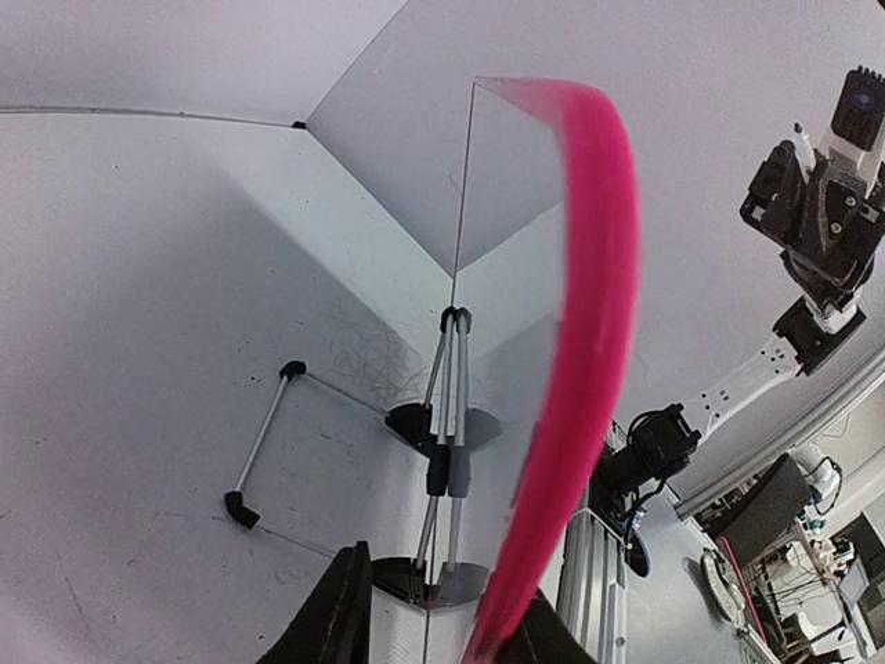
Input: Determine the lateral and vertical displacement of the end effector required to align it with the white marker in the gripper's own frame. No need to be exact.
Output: right: 0.19m; up: 0.09m
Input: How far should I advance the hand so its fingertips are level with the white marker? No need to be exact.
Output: 0.13m
